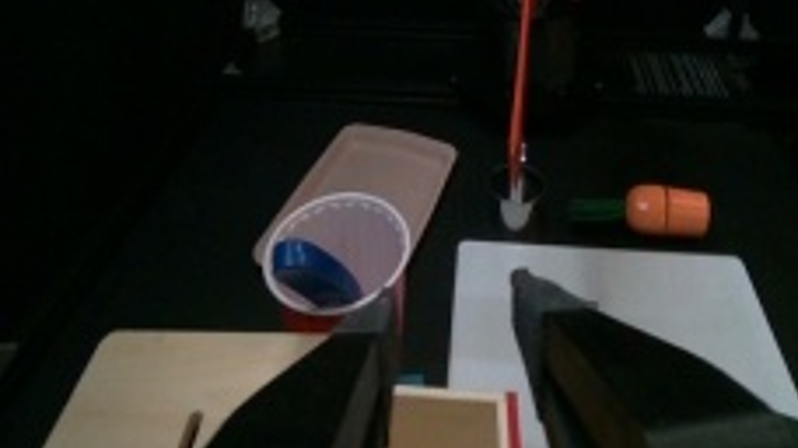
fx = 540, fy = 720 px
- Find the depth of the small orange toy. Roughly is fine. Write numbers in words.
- five hundred thirty-two millimetres
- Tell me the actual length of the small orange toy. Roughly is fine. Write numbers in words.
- eighty millimetres
